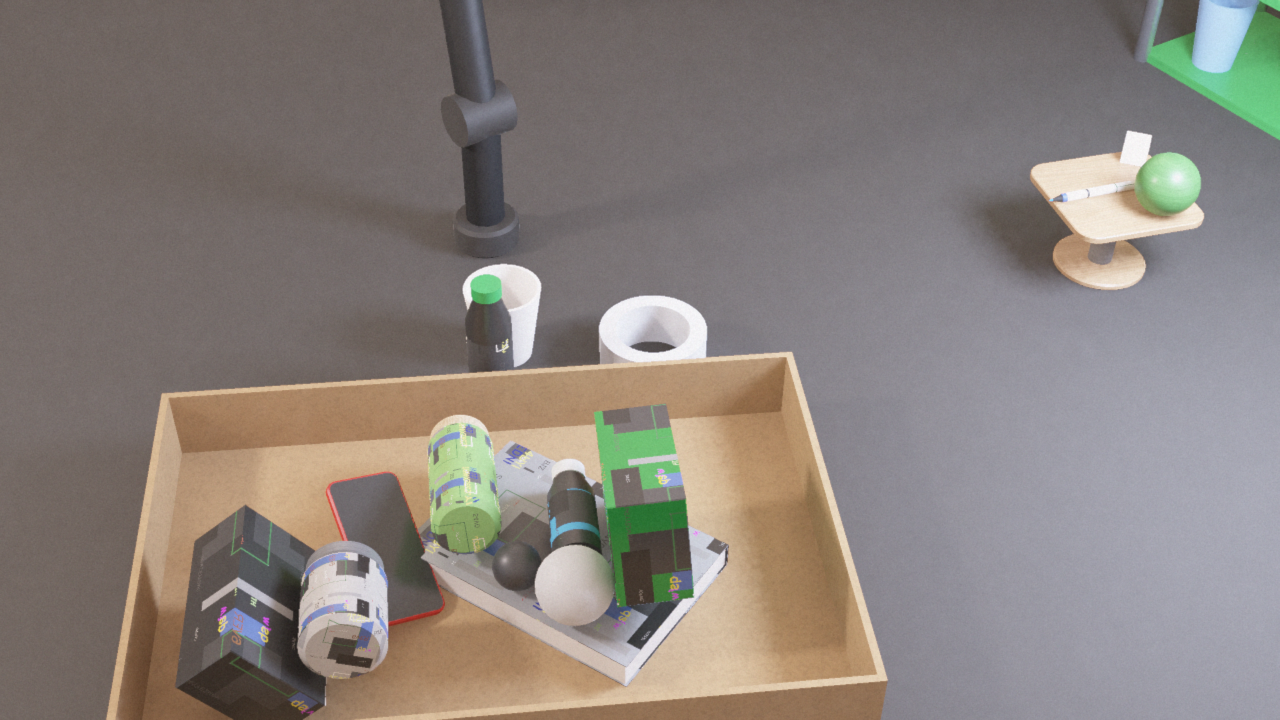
the pen at x=1094, y=191/point x=470, y=437 farther from lens: the pen at x=1094, y=191
the bottle at x=572, y=508–the box at x=644, y=506 distance: 0.13 meters
the pen at x=1094, y=191–the ball at x=1167, y=184 distance: 0.09 meters
the box at x=644, y=506 distance from lens: 1.26 meters
